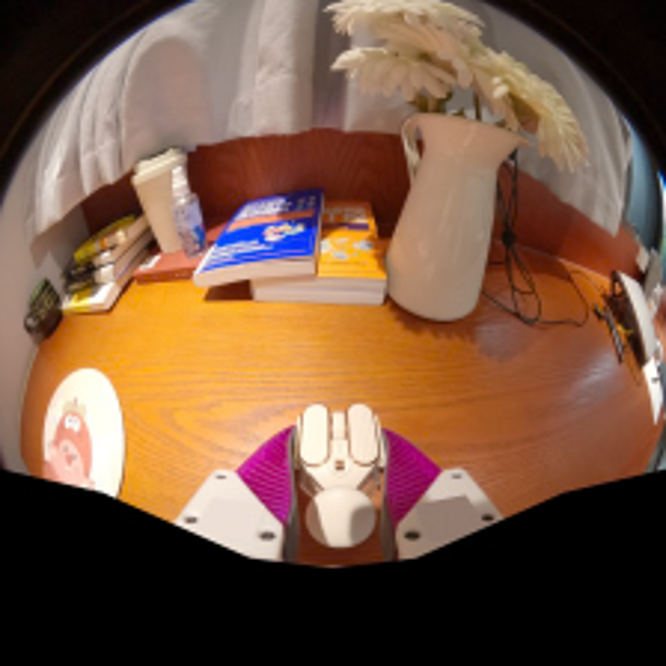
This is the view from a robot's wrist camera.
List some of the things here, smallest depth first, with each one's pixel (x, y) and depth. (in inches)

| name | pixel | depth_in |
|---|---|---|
| white pitcher vase | [438, 251] | 9.0 |
| white paper cup | [153, 179] | 9.2 |
| clear spray bottle | [185, 206] | 10.5 |
| orange book | [352, 269] | 11.0 |
| blue book | [275, 236] | 11.4 |
| red book | [159, 266] | 12.6 |

